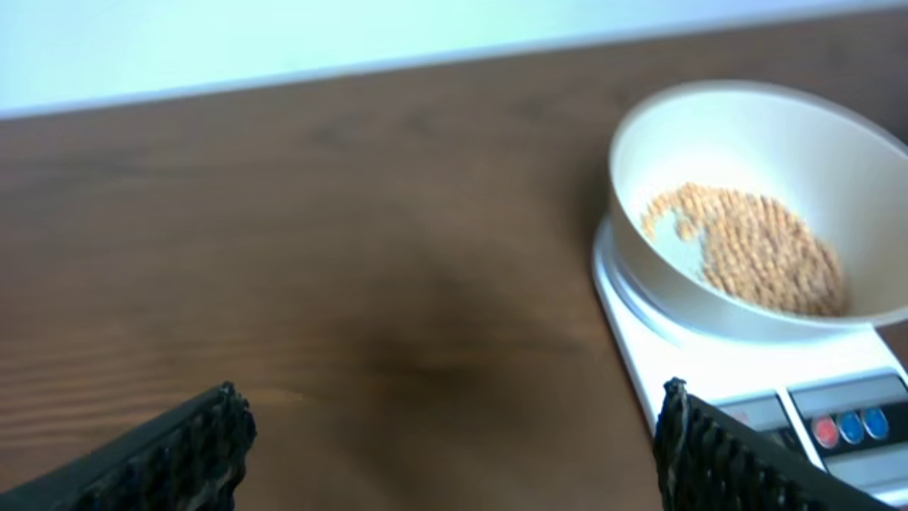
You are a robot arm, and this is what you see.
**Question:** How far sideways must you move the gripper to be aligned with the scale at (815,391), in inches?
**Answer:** Around 8.2 inches right.

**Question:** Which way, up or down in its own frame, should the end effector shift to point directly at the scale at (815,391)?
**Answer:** It's down.

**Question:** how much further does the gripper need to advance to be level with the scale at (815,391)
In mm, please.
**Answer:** The scale at (815,391) is 134 millimetres ahead.

